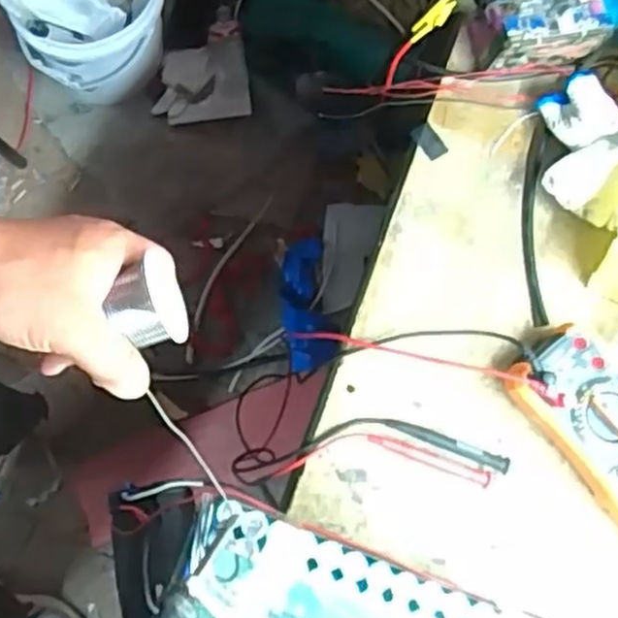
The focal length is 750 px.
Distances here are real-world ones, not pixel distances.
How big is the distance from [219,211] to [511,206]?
0.77 m

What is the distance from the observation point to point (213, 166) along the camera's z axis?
137.1 cm

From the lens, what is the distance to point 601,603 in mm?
640

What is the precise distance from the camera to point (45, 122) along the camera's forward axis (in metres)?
1.37

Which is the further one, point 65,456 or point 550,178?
point 65,456

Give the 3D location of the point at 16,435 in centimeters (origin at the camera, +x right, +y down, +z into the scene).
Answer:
(-47.2, 20.2, 118.4)

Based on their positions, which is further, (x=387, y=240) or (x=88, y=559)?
(x=88, y=559)

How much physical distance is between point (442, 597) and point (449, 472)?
101mm

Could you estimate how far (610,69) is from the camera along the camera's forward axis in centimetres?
69.4

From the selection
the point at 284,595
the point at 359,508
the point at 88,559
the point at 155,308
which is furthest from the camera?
the point at 88,559

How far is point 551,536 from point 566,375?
12.8 centimetres

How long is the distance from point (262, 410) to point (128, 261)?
0.93 metres

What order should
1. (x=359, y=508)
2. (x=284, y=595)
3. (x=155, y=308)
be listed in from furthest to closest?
1. (x=359, y=508)
2. (x=284, y=595)
3. (x=155, y=308)

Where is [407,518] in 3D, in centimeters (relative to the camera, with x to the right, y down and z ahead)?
(7.5, 16.2, 62.3)

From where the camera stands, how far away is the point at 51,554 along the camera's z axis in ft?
4.12

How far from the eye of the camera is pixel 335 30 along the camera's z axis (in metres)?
1.35

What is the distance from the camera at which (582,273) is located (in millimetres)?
669

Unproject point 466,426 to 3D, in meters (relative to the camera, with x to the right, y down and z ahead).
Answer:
(0.125, 0.093, 0.641)

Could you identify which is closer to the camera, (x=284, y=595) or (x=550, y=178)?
(x=284, y=595)

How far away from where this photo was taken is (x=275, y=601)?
0.54m

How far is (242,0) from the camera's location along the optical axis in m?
1.42

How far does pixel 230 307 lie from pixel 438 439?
773mm

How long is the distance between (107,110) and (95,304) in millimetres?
1111
